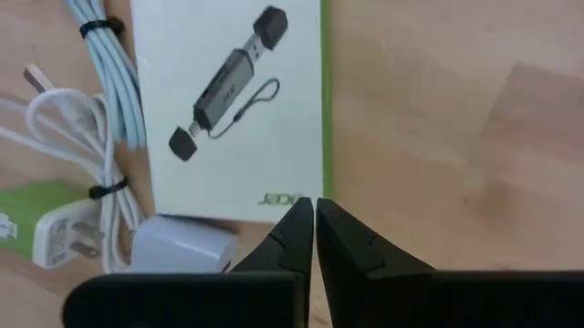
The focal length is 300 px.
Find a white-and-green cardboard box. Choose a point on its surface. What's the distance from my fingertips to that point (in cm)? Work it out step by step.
Where the fingertips would meet: at (319, 215), depth ~ 10.9 cm
White-and-green cardboard box: at (260, 167), depth ~ 12.3 cm
Ahead = object depth - fingertip depth = 12.3 - 10.9 = 1.4 cm
Right of the fingertips ~ -2.3 cm
Down from the fingertips ~ -1.8 cm
Total distance = sqrt(ahead**2 + right**2 + down**2) = sqrt(1.4**2 + (-2.3)**2 + (-1.8)**2) = 3.2 cm
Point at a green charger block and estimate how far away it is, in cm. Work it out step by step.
Location: (46, 205)
Opposite edges: (24, 256), (59, 181)
Span in pixels = sqrt((59 - 24)**2 + (256 - 181)**2) = 83 px
True span ~ 4.5 cm
Depth = focal length * true span / span in pixels = 300 * 4.5 / 83 = 16.3 cm
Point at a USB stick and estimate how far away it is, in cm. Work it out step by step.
Location: (234, 76)
Opposite edges: (216, 73), (240, 91)
Span in pixels = sqrt((240 - 216)**2 + (91 - 73)**2) = 30 px
True span ~ 1.2 cm
Depth = focal length * true span / span in pixels = 300 * 1.2 / 30 = 12.0 cm
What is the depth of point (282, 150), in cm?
12.0
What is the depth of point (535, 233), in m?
0.117
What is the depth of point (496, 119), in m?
0.112
